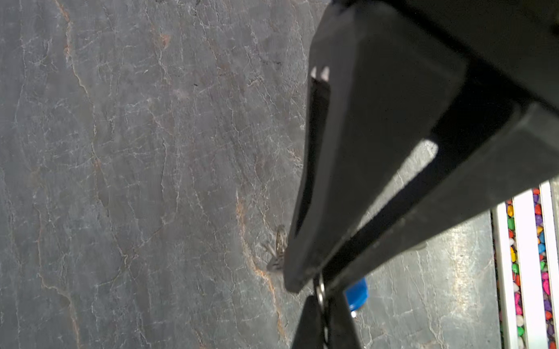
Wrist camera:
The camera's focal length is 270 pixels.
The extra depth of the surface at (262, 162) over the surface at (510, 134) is 11.9 inches.
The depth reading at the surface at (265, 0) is 13.8 inches.
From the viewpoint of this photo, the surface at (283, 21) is 13.5 inches away.
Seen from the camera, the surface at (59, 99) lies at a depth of 16.8 inches.
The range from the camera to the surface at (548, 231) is 10.4 inches.
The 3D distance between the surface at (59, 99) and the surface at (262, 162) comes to 12.1 inches.
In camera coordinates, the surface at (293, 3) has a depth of 13.4 inches.
